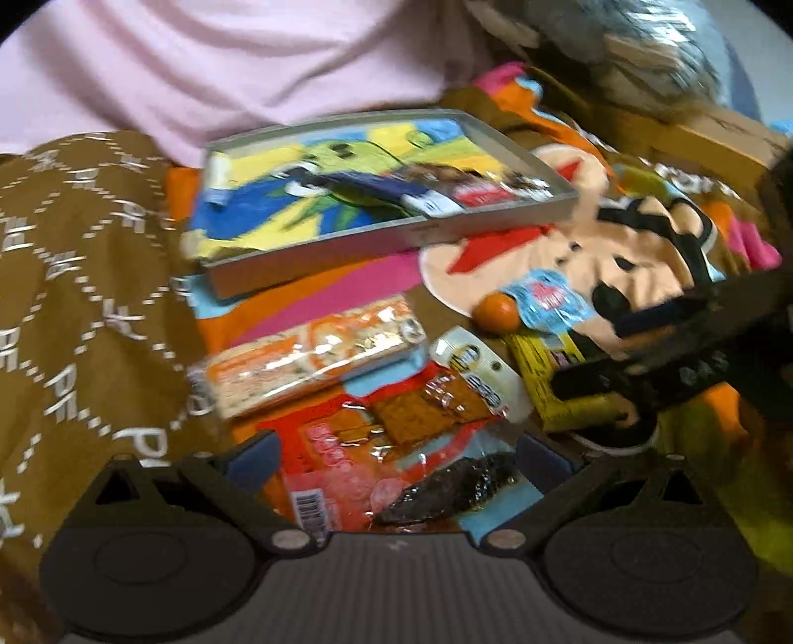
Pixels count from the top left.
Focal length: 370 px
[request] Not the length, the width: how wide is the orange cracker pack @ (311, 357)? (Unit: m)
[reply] 0.036
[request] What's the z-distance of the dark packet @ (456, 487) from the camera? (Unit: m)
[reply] 0.166
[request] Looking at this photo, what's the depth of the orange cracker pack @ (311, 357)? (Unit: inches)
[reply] 7.6
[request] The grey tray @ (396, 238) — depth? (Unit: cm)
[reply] 27.3
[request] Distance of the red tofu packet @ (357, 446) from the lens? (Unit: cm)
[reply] 19.5
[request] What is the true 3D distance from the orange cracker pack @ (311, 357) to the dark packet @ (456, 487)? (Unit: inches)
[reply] 3.9
